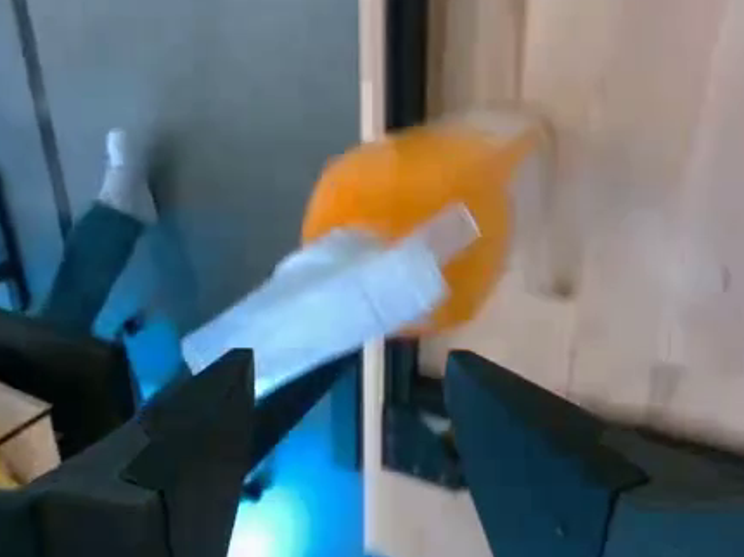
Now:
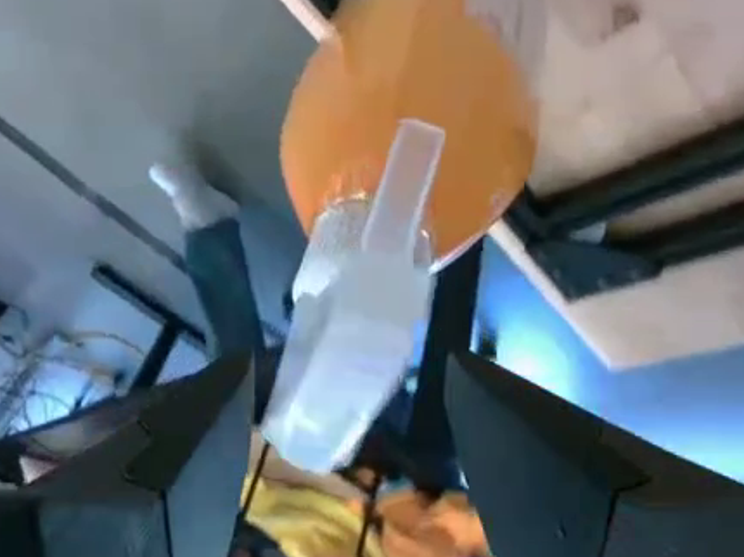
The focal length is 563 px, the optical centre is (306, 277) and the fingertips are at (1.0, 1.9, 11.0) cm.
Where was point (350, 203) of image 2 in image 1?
[355, 236]
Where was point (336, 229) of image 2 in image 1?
[345, 244]
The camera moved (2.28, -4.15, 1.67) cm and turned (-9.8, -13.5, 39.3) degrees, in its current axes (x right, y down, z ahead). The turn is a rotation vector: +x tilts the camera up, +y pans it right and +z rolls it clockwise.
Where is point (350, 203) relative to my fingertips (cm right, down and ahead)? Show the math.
Match in image 1: (355, 236)
Lens distortion: small
Corrected for the turn = (355, 236) rotated by (9.8, 13.5, -39.3) degrees = (413, 71)
Disparity in y = 71 - 203 = -132 px
Pixels from centre = 71 - 277 = -206 px
Depth = (focal length · move down - pixels from centre · move ahead) / disparity = (563 · (-4.15) - (-206) · 1.67) / (-132) = (-2336.45 - (-344.02)) / (-132) = -1992.43 / (-132) = 15.1 cm
Right of the camera = (x - centre x) · depth / focal length = (350 - 306) · 15.1 / 563 = 1.2 cm
Down from the camera = (y - centre y) · depth / focal length = (203 - 277) · 15.1 / 563 = -2.0 cm
From the fingertips = (right, down, depth) - fingertips = (1.2, -2.0, 15.1) - (1.0, 1.9, 11.0) = (0.2, -3.9, 4.1) cm
Would closing now pinch that exact spot? no
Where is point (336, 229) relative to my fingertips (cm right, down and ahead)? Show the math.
Match in image 1: (345, 244)
Lens distortion: small
Corrected for the turn = (345, 244) rotated by (9.8, 13.5, -39.3) degrees = (410, 85)
Disparity in y = 85 - 229 = -144 px
Pixels from centre = 85 - 277 = -192 px
Depth = (focal length · move down - pixels from centre · move ahead) / disparity = (563 · (-4.15) - (-192) · 1.67) / (-144) = (-2336.45 - (-320.64)) / (-144) = -2015.81 / (-144) = 14.0 cm
Right of the camera = (x - centre x) · depth / focal length = (336 - 306) · 14.0 / 563 = 0.7 cm
Down from the camera = (y - centre y) · depth / focal length = (229 - 277) · 14.0 / 563 = -1.2 cm
From the fingertips = (right, down, depth) - fingertips = (0.7, -1.2, 14.0) - (1.0, 1.9, 11.0) = (-0.3, -3.1, 3.0) cm
Would closing now pinch that exact spot? no
